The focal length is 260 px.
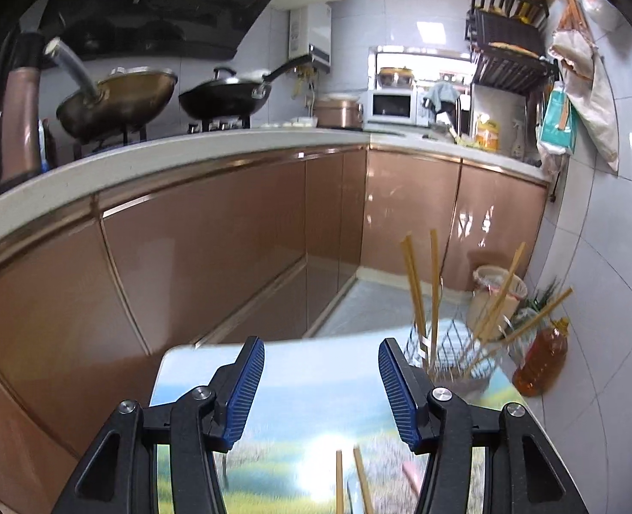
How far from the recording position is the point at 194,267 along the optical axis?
44.2 centimetres

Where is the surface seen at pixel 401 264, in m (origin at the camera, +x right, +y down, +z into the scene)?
(0.446, 0.038, 1.331)

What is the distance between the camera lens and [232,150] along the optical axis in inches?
17.63

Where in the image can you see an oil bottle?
(541,358)

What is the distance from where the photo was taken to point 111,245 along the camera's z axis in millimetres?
286

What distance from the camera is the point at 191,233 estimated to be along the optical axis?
1.376 feet

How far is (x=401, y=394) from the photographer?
80 millimetres

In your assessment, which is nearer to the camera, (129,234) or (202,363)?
(129,234)

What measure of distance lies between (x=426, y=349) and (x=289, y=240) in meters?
0.51

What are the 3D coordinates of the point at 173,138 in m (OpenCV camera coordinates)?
(-0.220, -0.185, 0.336)

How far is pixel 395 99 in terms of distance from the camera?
1.42 metres

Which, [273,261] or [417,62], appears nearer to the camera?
[273,261]

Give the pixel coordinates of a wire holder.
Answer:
(451,354)

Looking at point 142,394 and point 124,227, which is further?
point 142,394

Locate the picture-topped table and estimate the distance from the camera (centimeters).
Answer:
(316, 410), 32.1 centimeters

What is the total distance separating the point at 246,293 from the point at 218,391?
0.54m

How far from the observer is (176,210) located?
14.97 inches

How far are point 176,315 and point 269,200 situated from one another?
0.33 meters

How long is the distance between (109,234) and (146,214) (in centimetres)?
6.8

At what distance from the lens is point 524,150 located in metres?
1.09

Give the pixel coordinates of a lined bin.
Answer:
(490,296)
